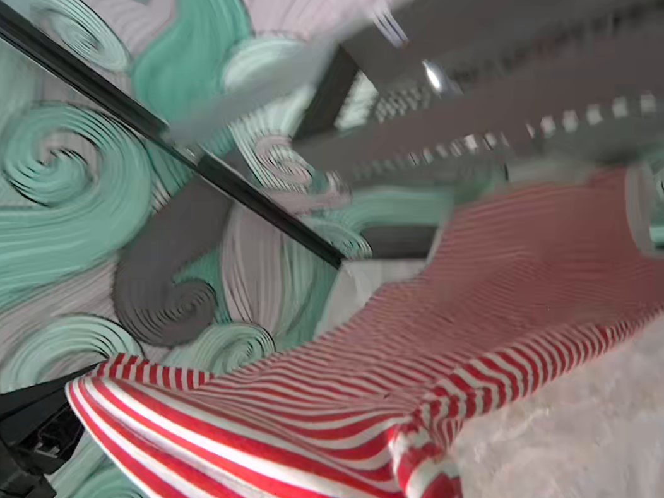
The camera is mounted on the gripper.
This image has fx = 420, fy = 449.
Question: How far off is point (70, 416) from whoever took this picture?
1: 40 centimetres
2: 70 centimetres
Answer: 1

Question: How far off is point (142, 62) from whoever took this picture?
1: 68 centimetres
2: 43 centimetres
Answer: 1

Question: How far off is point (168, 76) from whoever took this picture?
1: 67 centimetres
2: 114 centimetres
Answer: 1

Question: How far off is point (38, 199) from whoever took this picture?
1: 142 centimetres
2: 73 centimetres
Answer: 2

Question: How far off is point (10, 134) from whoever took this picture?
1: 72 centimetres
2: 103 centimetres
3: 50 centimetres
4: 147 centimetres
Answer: 1

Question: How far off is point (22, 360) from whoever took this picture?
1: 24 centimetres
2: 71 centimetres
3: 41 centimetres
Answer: 2

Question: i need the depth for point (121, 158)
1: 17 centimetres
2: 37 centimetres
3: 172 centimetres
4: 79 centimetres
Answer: 4

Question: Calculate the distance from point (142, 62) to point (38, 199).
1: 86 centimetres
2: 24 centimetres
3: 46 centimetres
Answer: 2

